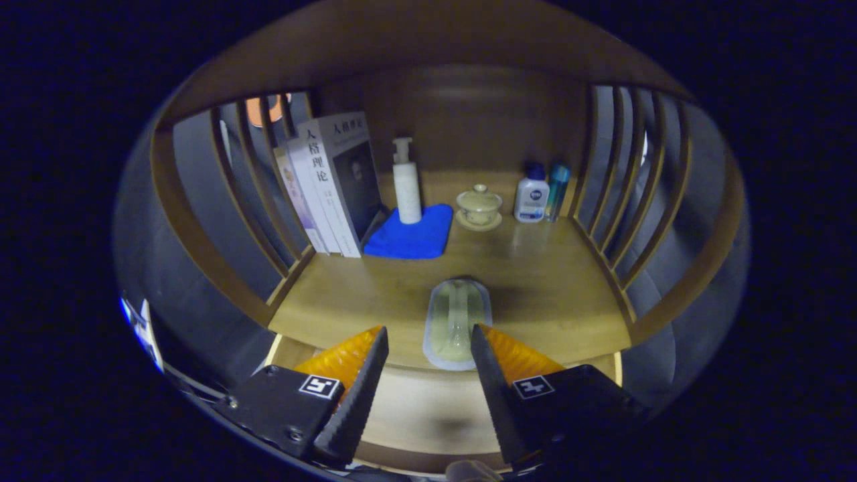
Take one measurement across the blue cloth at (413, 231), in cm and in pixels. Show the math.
Real span ≈ 13.3 cm
Edges: (375, 231), (448, 231)
Apparent span = 448 - 375 = 73 px
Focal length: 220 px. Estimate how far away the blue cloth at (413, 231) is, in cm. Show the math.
Distance = focal length · real span / apparent span = 220 · 13.3 / 73 = 40.1 cm
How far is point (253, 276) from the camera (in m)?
0.285
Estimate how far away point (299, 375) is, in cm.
6.2
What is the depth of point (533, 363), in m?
0.084
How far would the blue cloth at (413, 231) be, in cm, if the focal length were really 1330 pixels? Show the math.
Distance = focal length · real span / apparent span = 1330 · 13.3 / 73 = 242.3 cm
